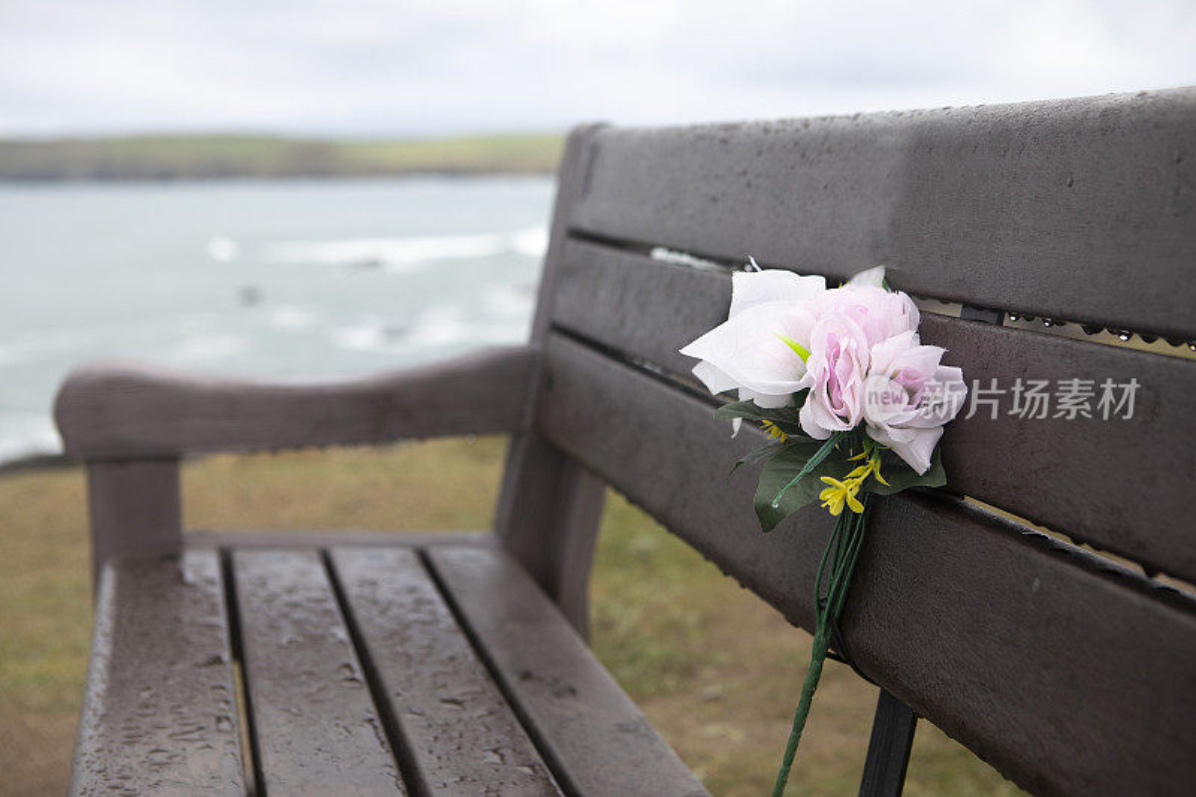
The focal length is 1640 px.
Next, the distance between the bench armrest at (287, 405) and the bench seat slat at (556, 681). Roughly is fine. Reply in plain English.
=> Somewhere around 0.4 meters.
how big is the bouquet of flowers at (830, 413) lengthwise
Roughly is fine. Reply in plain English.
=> around 0.3 meters
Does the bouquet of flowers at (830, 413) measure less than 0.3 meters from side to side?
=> Yep.
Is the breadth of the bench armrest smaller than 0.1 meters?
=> Yep.
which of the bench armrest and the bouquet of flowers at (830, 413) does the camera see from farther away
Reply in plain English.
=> The bench armrest lies farther out.
